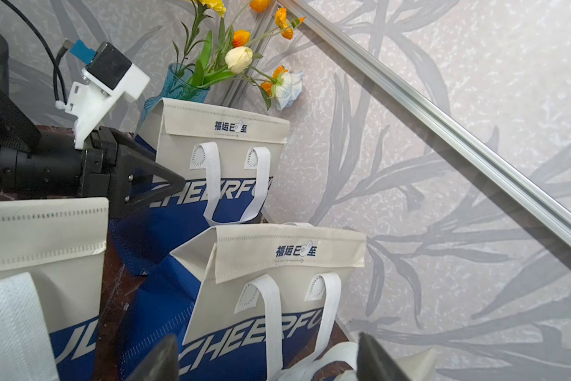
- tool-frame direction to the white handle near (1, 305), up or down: down
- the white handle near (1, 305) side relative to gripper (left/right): left
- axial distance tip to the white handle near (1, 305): 3.5 centimeters
